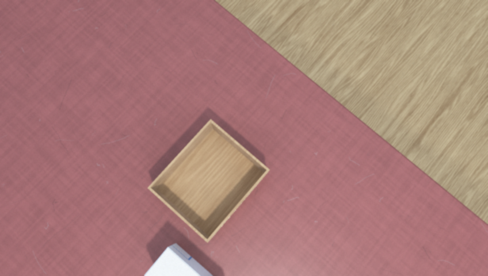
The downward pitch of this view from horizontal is 78 deg.
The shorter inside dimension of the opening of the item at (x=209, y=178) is 6 cm.
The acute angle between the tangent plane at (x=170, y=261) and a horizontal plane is 0 deg.
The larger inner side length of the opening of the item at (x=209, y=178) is 7 cm.
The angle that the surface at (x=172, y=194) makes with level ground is 0 deg.
